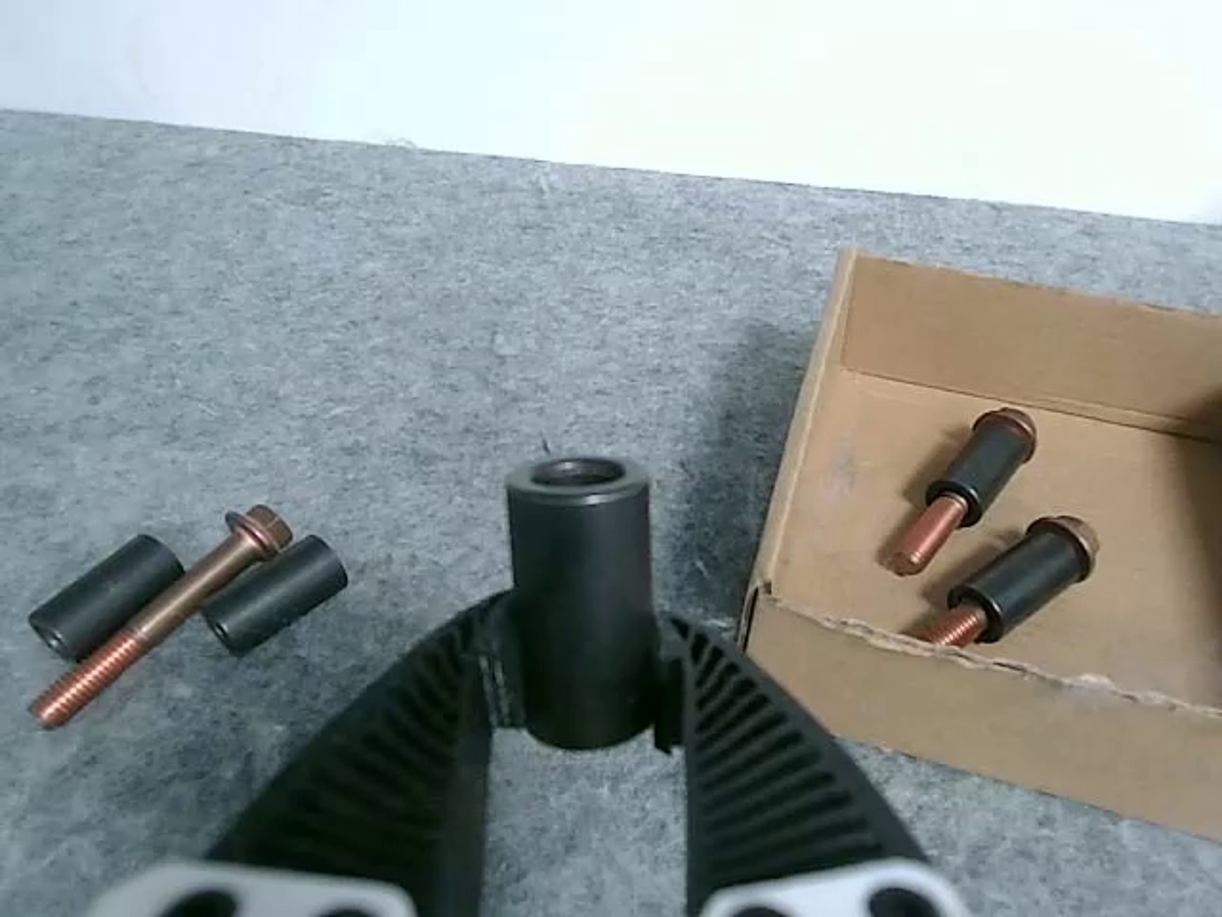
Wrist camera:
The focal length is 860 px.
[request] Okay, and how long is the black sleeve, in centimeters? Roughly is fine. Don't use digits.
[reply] Four centimetres.
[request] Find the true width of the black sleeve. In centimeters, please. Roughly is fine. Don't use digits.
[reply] Two centimetres.
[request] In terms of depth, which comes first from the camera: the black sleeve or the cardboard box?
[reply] The black sleeve.
